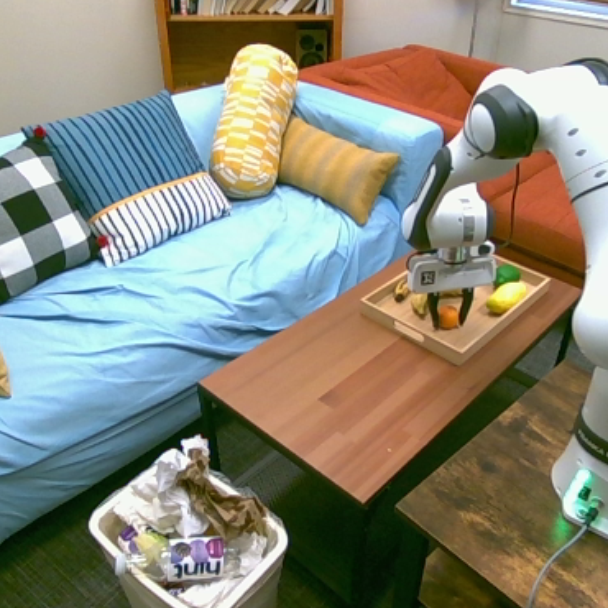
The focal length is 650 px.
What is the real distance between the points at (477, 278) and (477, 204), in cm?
22.5
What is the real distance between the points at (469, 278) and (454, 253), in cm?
8.8
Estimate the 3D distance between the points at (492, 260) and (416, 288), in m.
0.177
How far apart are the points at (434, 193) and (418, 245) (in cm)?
13.5
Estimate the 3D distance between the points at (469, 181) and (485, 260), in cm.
33.6
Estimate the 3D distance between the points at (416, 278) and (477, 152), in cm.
38.7
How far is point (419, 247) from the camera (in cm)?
127.5
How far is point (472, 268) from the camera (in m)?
1.432
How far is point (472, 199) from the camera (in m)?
1.276
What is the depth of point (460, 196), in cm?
129.5
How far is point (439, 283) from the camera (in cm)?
142.6
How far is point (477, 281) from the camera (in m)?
1.445
